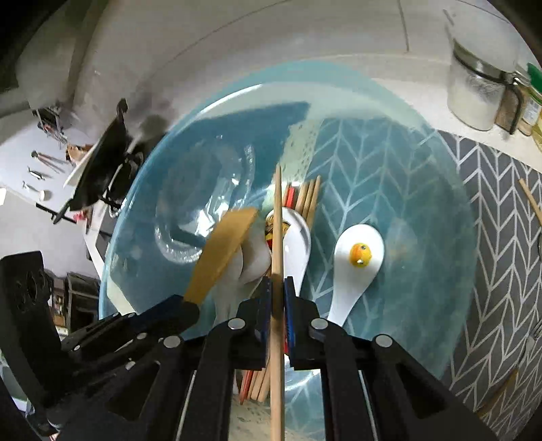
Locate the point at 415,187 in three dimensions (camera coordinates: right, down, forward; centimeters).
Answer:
(13.4, -4.2, 16.6)

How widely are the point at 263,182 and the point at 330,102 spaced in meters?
0.15

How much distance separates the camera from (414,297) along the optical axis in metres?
0.14

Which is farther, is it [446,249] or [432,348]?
[446,249]

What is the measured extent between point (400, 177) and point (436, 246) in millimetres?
75

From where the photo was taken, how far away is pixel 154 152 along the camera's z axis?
161 mm

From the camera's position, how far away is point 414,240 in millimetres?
154

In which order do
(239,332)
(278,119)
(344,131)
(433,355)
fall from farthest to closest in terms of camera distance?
(278,119)
(344,131)
(433,355)
(239,332)

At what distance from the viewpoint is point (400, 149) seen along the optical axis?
179 mm

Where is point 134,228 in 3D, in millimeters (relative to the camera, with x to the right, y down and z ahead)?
(-143, -3, 175)

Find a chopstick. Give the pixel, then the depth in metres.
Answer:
[277,244], 0.141 metres

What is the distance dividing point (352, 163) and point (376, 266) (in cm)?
10.9

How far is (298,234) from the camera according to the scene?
0.17 m

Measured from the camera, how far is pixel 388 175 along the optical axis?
182 millimetres

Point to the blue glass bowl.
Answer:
(423,210)

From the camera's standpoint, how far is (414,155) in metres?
0.17

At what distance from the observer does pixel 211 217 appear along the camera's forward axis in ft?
0.84

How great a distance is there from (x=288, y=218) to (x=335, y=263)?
0.183 ft

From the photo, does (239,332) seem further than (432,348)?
No
